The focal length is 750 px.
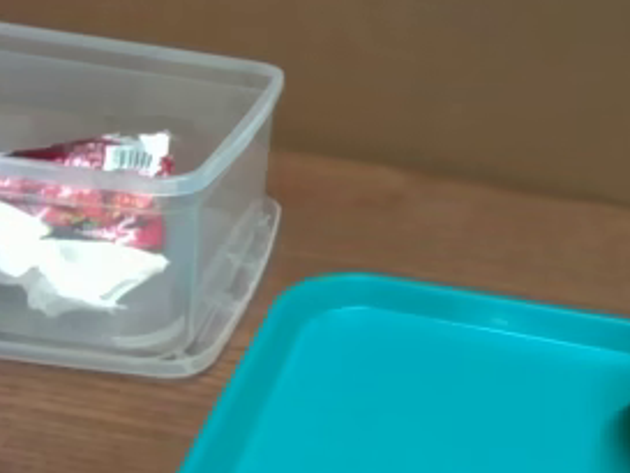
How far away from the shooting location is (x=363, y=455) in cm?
32.9

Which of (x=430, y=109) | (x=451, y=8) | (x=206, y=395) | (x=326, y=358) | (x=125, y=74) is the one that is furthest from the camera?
(x=430, y=109)

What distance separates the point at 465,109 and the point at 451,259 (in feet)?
0.483

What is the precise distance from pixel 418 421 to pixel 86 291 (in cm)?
16.6

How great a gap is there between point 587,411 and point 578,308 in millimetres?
102

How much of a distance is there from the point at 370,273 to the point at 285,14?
0.225 m

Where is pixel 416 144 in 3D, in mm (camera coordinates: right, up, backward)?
(83, 74, -602)

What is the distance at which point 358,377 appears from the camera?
1.233 ft

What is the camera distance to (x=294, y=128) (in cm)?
62.2

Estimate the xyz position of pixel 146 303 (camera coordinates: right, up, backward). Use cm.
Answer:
(-7.7, -3.2, -37.4)

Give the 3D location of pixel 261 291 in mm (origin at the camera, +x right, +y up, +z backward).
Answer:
(-29, -32, -444)

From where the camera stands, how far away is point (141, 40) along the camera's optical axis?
2.032ft

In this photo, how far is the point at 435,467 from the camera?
1.062 ft

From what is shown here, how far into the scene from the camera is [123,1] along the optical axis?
0.609m

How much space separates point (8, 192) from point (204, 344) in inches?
4.38

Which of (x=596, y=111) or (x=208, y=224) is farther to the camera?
(x=596, y=111)

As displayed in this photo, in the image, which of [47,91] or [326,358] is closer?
[326,358]

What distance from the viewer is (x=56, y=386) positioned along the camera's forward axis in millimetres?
367

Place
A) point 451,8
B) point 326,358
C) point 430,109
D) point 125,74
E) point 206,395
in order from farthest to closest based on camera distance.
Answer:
1. point 430,109
2. point 451,8
3. point 125,74
4. point 326,358
5. point 206,395

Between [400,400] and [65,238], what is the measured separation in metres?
0.170

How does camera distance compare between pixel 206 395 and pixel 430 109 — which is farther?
pixel 430 109

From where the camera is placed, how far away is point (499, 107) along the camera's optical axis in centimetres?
57.0

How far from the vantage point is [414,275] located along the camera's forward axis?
0.469 m
